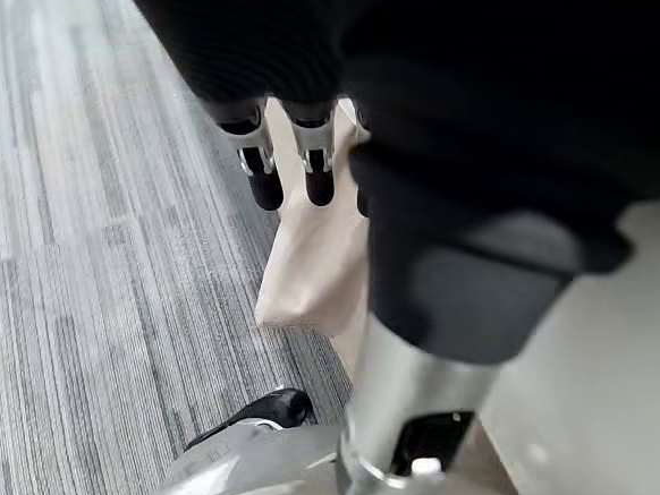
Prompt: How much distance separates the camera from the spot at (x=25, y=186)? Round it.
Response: 0.69 m.

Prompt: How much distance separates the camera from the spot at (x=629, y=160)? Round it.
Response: 0.04 m.

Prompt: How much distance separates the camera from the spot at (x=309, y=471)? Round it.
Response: 0.19 m.

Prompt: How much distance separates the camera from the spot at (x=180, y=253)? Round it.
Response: 0.65 m.

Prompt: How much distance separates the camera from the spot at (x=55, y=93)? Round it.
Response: 0.77 m.

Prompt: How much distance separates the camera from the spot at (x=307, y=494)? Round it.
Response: 0.18 m.

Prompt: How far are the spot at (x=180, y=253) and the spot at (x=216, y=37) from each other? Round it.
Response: 0.65 m.

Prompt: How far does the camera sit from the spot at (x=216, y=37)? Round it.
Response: 0.06 m.

